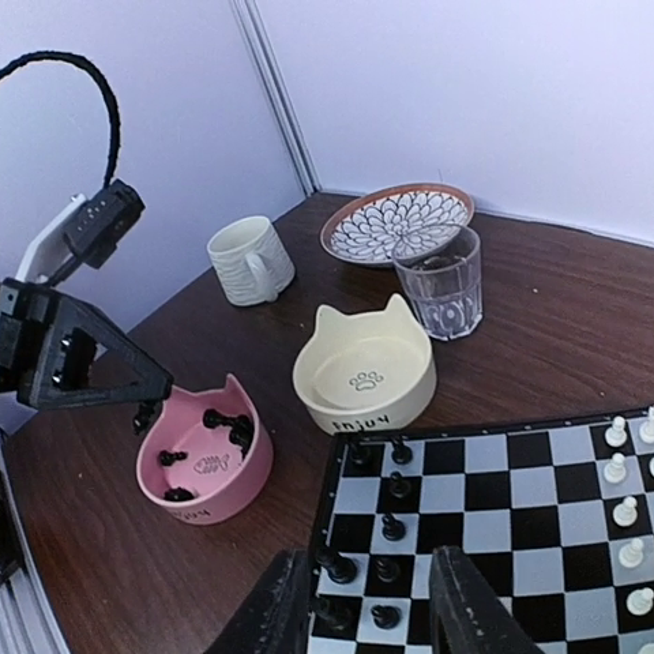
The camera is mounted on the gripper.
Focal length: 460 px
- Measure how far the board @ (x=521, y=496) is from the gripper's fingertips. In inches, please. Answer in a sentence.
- Distance is 9.2 inches.
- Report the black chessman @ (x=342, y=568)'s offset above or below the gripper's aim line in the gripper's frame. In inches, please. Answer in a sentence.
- The up/down move of the end effector in its own frame that lines it up with the black chessman @ (x=342, y=568) is 6.6 inches down.
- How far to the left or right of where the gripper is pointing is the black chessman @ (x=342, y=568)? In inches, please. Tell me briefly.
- Roughly 0.6 inches left for the black chessman @ (x=342, y=568).
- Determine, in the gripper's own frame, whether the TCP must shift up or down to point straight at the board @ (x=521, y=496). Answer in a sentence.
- For pointing at the board @ (x=521, y=496), the required vertical shift in the gripper frame is down.
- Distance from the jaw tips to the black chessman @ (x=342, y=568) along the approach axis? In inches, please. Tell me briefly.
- 4.9 inches along the approach axis.
